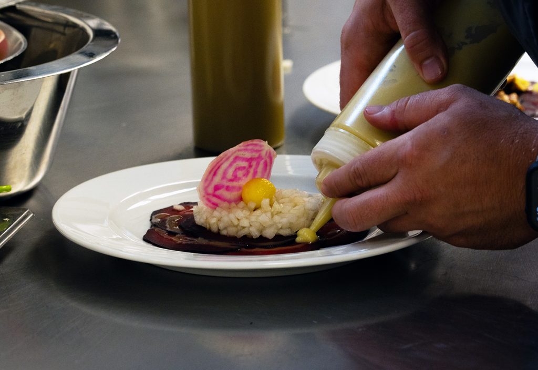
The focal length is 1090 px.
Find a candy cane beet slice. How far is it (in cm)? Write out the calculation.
Position in the image: (235, 172)
Opposite edges: (200, 199), (269, 145)
Size in pixels = sqrt((269 - 200)^2 + (199 - 145)^2) = 88 px
Actual size: about 6.2 cm
Depth = focal length * actual size / size in pixels = 1090 * 6.2 / 88 = 76.8 cm
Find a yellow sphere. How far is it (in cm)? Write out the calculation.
Position in the image: (258, 191)
Opposite edges: (241, 195), (273, 186)
Size in pixels = sqrt((273 - 241)^2 + (195 - 186)^2) = 33 px
Actual size: about 2.4 cm
Depth = focal length * actual size / size in pixels = 1090 * 2.4 / 33 = 79.3 cm
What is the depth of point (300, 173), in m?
0.880
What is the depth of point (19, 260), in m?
0.764
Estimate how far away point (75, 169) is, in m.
0.950
